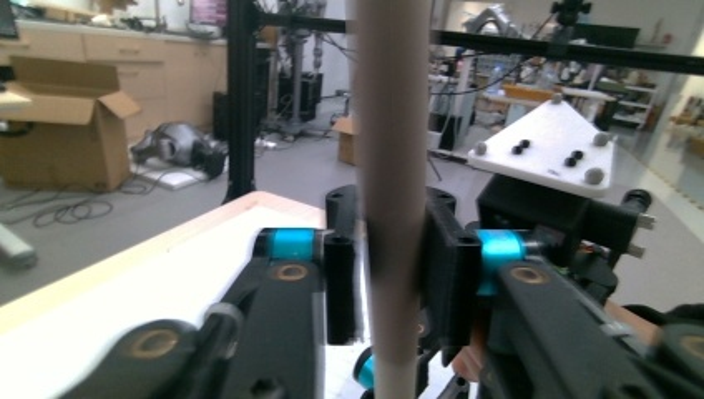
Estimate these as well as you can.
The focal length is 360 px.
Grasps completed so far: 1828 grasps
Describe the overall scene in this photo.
A black gripper with bright blue parts is in the foreground of a cluttered lab or workshop, with a pale upright rod between its jaws. Below it is a white surface with a light wooden edge, and to the right is a white panel dotted with grey and black balls. Behind are a cardboard box, cables on a grey floor, cabinets and assorted equipment.

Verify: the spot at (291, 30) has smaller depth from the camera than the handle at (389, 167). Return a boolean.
False

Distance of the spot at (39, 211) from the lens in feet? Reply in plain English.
5.8 ft, roughly.

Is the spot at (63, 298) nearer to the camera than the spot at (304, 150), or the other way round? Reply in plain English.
the spot at (63, 298)

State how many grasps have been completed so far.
1828 grasps

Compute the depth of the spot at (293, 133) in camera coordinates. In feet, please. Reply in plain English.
It's about 11.9 ft away.

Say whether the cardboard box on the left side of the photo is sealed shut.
No, its flaps are open.

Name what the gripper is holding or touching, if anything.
A pale, upright cylindrical rod.

